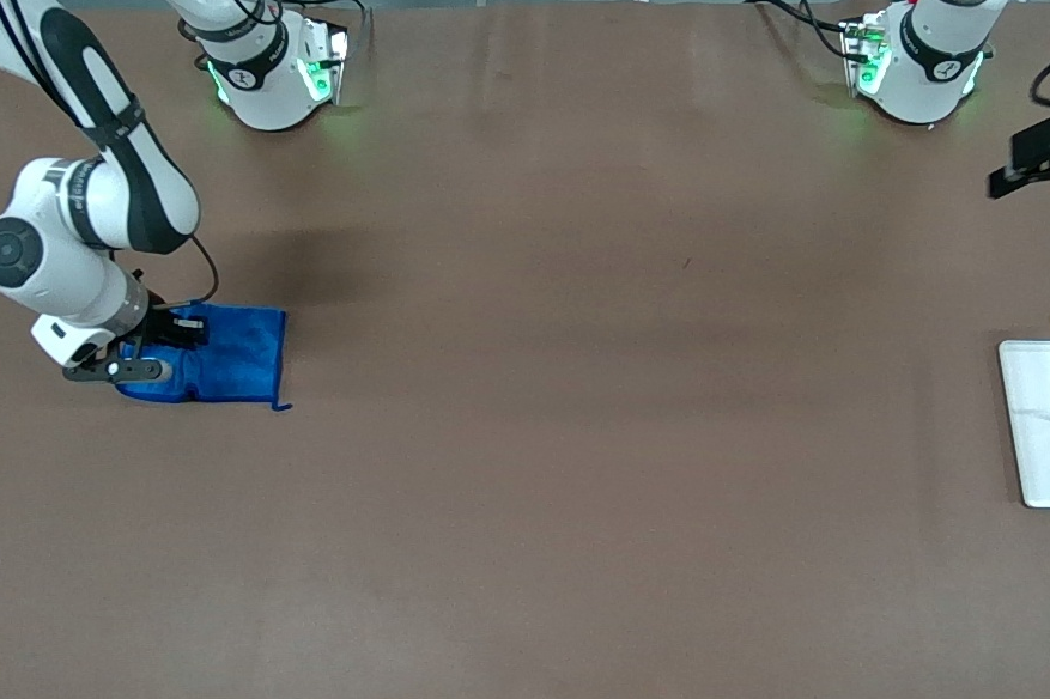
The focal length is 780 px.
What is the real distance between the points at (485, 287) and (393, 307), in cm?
14.2
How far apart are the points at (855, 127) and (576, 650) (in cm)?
93.0
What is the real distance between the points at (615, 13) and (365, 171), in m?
0.517
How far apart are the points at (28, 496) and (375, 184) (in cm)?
67.0
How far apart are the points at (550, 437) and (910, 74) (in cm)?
79.6
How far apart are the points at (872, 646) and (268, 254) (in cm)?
104.5
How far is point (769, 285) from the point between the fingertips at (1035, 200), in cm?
54.3
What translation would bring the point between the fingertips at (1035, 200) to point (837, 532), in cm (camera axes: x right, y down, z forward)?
-3.6, 36.3, 40.5
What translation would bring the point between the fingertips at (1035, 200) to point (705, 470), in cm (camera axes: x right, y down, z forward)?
-21.0, 28.4, 43.3
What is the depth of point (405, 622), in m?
1.029
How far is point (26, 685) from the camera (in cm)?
100.5
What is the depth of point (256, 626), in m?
1.026
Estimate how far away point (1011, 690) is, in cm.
98.5
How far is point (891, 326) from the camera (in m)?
1.158
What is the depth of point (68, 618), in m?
1.038
